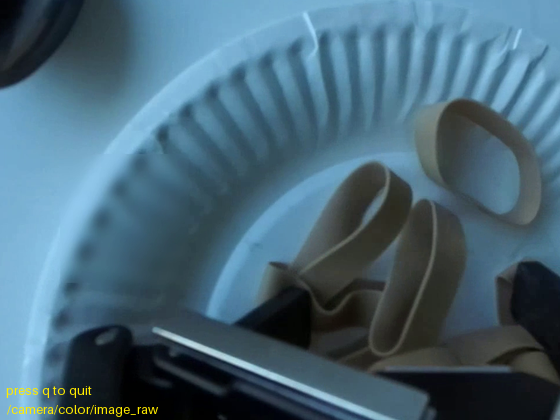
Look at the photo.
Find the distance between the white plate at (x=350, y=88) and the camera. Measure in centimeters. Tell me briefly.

Approximately 12.7 centimeters.

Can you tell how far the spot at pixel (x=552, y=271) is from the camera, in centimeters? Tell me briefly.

Maybe 14.4 centimeters.

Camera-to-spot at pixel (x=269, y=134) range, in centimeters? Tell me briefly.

Looks like 12.7 centimeters.

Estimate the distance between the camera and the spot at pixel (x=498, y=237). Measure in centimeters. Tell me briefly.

14.2 centimeters from the camera.

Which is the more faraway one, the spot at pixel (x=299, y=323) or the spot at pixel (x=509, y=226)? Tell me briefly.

Looks like the spot at pixel (x=509, y=226).

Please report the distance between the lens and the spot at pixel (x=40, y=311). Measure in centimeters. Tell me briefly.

It's 12.6 centimeters away.

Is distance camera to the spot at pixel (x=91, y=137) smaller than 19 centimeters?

yes

